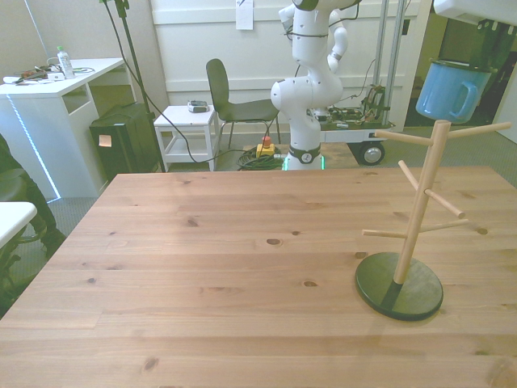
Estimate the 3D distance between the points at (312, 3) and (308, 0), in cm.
1.4
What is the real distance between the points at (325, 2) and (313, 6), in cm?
3.1
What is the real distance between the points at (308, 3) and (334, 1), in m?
0.074
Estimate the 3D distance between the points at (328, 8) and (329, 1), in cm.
3.3
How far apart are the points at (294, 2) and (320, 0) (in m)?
0.071
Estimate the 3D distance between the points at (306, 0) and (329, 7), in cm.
8.5
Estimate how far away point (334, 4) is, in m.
0.844
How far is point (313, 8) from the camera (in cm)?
83.9
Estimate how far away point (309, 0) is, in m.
0.808
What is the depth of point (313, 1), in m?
0.811
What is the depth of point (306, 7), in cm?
83.1
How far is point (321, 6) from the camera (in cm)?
84.2
